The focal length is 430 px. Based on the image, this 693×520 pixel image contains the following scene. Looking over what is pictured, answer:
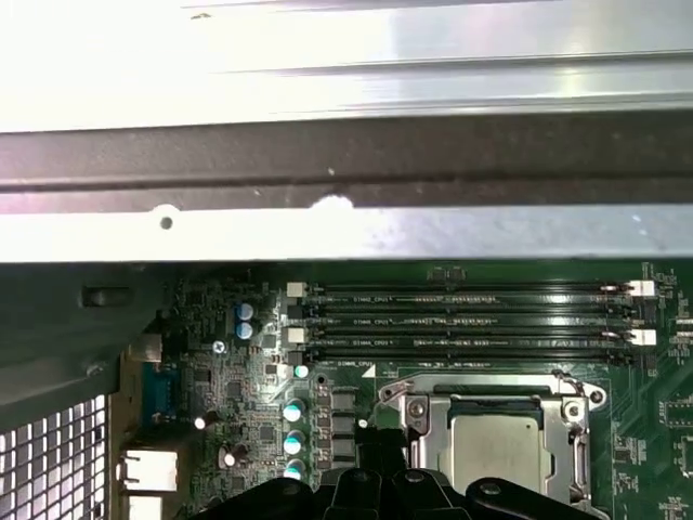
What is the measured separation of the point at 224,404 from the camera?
8.18 inches

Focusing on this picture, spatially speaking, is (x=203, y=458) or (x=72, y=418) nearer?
(x=72, y=418)

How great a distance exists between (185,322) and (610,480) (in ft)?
0.693

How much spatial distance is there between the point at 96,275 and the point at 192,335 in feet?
0.298

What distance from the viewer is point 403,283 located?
7.98 inches

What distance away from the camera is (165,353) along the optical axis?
189 mm

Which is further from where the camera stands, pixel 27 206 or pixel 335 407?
pixel 335 407

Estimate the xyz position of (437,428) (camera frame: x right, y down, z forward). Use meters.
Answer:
(0.042, 0.073, 0.192)

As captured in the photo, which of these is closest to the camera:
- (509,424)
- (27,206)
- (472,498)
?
(27,206)

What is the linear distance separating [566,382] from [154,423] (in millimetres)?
193

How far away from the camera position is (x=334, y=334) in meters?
0.202

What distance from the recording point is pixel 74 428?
156 millimetres

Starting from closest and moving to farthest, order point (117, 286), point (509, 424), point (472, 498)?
point (472, 498) < point (117, 286) < point (509, 424)

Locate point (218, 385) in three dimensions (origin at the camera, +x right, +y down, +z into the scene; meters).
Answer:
(-0.062, 0.058, 0.209)

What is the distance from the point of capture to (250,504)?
0.087 m

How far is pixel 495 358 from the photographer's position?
0.196 meters

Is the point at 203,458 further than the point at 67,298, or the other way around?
the point at 203,458

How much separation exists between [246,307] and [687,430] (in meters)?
0.207

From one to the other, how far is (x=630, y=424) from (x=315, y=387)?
0.145 m

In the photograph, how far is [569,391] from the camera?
194 millimetres

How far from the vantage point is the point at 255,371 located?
0.680ft

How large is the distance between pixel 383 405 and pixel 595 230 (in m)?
0.163

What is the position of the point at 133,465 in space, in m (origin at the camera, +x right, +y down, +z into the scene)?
(-0.089, 0.084, 0.180)
